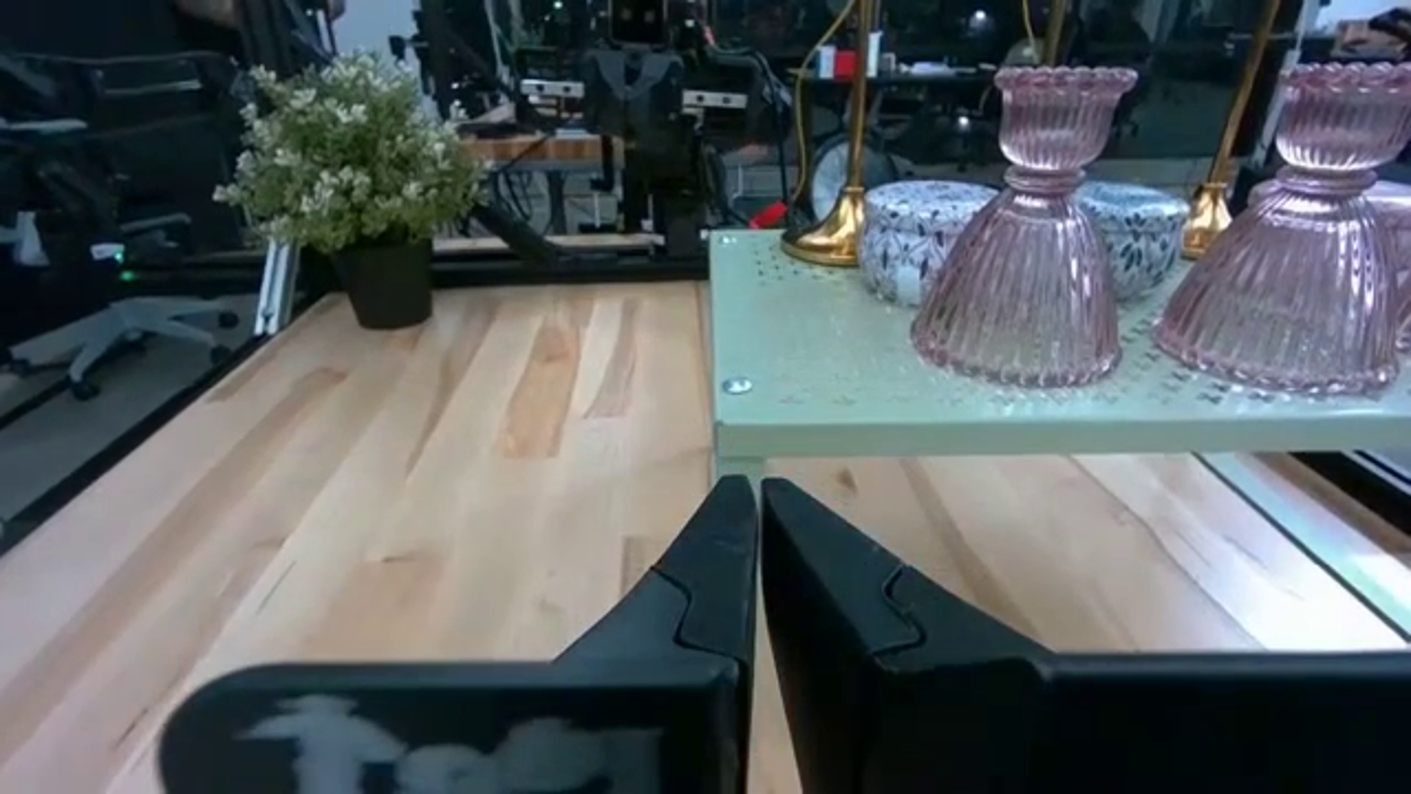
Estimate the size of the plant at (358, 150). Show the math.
True size ≈ 16.5 cm
Edge pixels: (237, 168), (457, 137)
Size in pixels = √((457 − 237)² + (168 − 137)²) = 222 px
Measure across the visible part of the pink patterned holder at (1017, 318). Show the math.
True size ≈ 9.5 cm
Edge pixels: (1013, 382), (1030, 69)
Size in pixels = √((1030 − 1013)² + (382 − 69)²) = 313 px
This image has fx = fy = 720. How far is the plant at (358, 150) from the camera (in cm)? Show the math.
Depth = focal length × true size ÷ size in pixels = 720 × 16.5 ÷ 222 = 53.5 cm
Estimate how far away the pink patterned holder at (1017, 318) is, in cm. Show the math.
Depth = focal length × true size ÷ size in pixels = 720 × 9.5 ÷ 313 = 21.9 cm
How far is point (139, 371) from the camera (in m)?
2.541
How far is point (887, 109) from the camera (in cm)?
464.4
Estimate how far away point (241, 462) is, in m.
0.443
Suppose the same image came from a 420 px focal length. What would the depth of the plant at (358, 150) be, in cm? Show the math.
Depth = focal length × true size ÷ size in pixels = 420 × 16.5 ÷ 222 = 31.2 cm
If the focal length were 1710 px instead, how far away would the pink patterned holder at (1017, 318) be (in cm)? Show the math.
Depth = focal length × true size ÷ size in pixels = 1710 × 9.5 ÷ 313 = 51.9 cm
